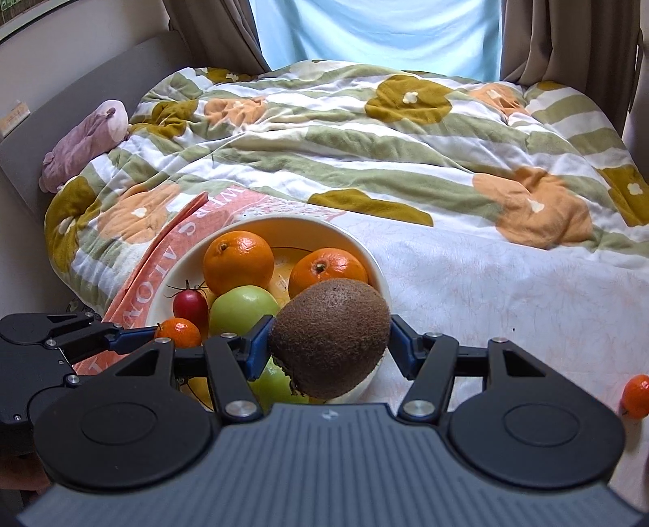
Which is further into the scene, pixel (295, 339) or pixel (307, 154)?
=> Pixel (307, 154)
What depth does the camera see pixel (329, 65) at in centimeters?
=> 100.6 centimeters
Estimate the distance that separates pixel (278, 73) and pixel (432, 127). Report lengths in centimeters.
=> 82.9 centimeters
what is distance between pixel (363, 259) and pixel (307, 154)
Report lengths in centimeters.
=> 56.3 centimeters
What's the camera's distance to pixel (363, 259) in centimeters?
=> 22.9 centimeters
